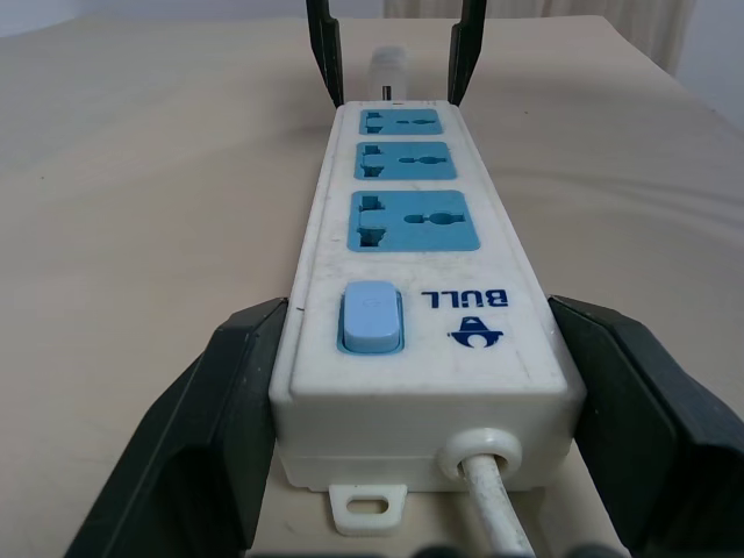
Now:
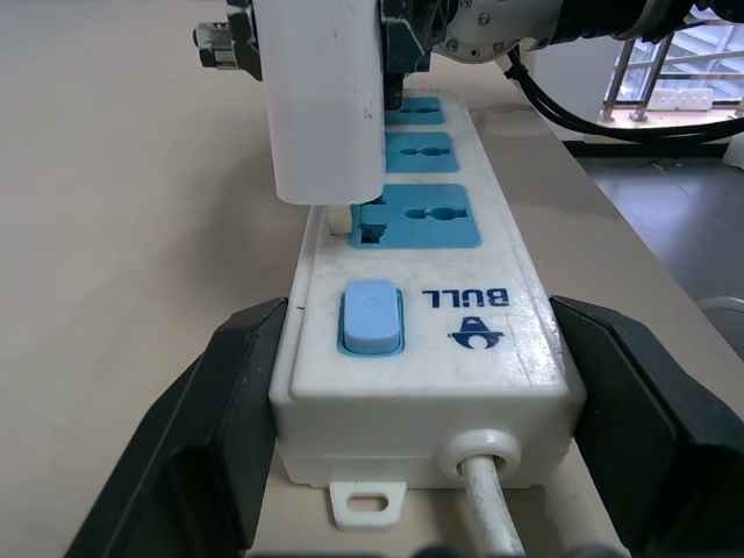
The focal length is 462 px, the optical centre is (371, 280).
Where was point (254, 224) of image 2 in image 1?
hidden
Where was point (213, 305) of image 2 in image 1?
hidden
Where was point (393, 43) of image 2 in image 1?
moved
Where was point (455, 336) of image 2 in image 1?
moved
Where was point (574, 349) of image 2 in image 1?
on the gripper
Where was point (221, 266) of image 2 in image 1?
hidden
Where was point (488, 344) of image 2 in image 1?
moved
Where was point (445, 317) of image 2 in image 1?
moved
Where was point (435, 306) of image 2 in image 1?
moved
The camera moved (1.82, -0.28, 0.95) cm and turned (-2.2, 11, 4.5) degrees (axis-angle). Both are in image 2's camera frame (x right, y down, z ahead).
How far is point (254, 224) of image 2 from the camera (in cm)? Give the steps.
In image 1: hidden, so can't triangulate
Estimated depth ≈ 17.4 cm
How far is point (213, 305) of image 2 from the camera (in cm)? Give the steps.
In image 1: hidden, so can't triangulate
Estimated depth ≈ 14.0 cm
